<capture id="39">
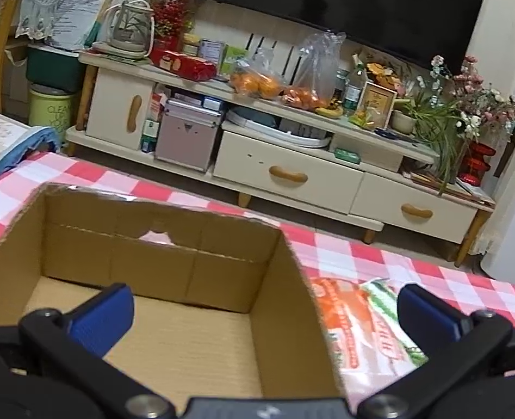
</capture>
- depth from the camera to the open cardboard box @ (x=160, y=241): 0.33 m
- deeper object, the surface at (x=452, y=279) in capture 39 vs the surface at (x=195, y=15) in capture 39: The surface at (x=195, y=15) in capture 39
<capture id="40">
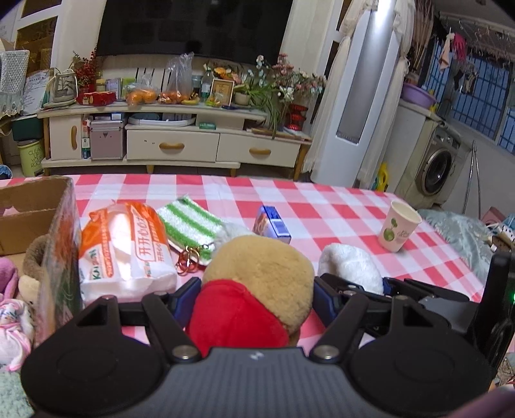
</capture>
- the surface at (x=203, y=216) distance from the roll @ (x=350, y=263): 0.21 m
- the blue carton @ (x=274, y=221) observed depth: 0.30 m
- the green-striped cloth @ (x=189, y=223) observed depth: 0.31 m
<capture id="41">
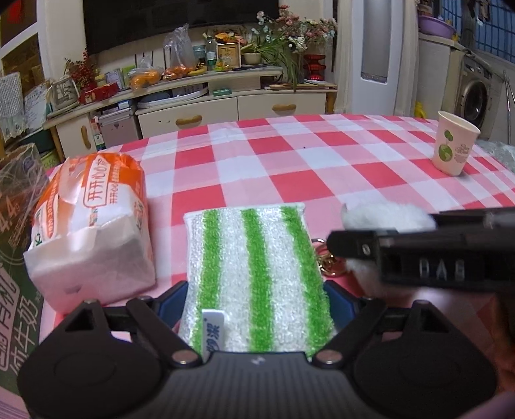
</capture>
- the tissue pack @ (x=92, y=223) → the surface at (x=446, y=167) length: 0.39 m
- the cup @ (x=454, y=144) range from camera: 0.24 m
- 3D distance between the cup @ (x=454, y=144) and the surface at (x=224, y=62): 1.22 m
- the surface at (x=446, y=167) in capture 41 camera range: 0.27 m
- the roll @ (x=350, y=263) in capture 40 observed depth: 0.22 m
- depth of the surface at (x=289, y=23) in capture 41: 1.16 m
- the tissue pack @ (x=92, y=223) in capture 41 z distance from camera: 0.11 m
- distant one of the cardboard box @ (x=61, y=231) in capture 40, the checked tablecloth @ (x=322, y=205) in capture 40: The checked tablecloth
